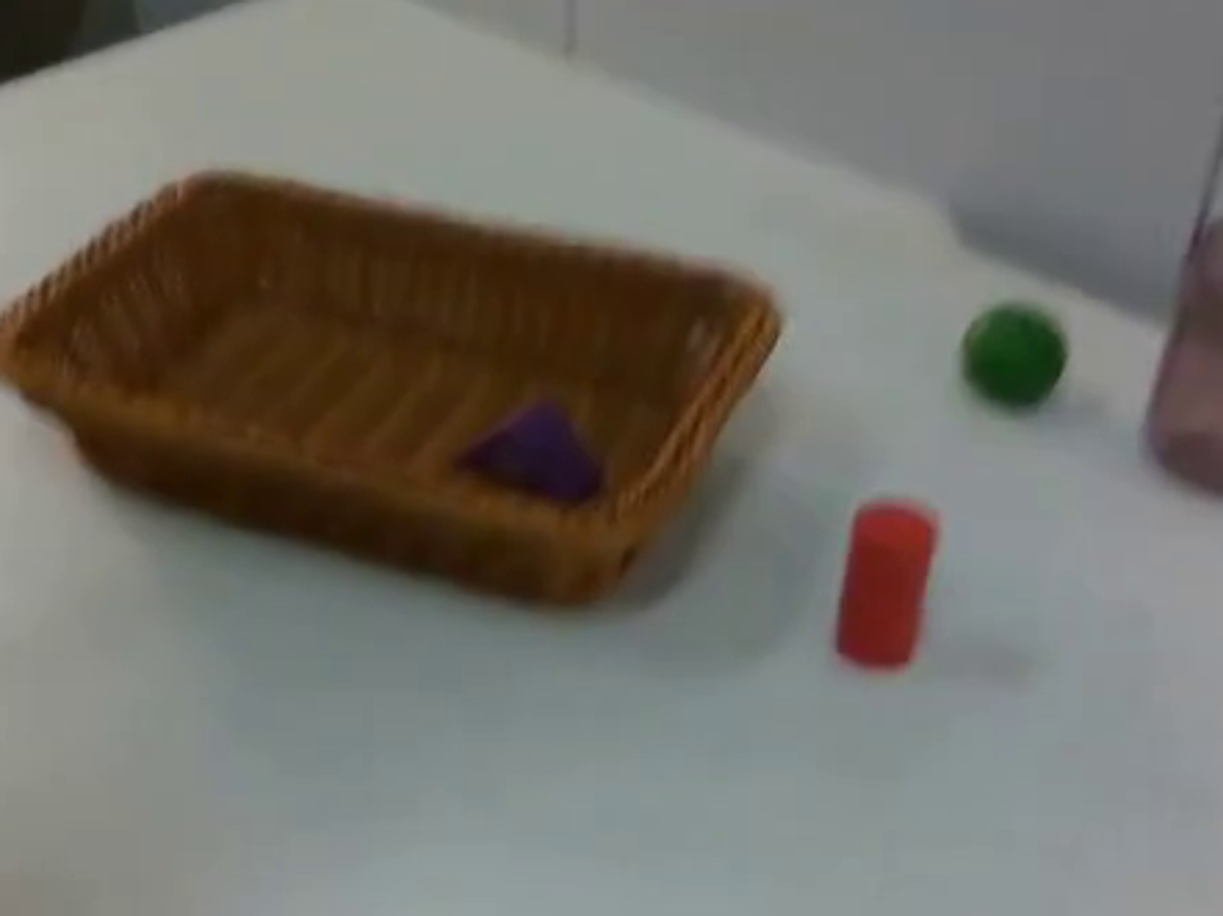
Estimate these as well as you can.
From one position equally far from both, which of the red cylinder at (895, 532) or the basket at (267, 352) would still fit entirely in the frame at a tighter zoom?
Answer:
the red cylinder
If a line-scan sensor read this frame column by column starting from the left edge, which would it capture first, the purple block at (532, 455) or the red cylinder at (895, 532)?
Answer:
the purple block
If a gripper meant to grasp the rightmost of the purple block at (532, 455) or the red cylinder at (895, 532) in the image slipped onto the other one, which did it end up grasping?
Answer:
the purple block
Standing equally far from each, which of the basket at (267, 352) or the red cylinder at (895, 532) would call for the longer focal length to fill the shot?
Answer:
the red cylinder
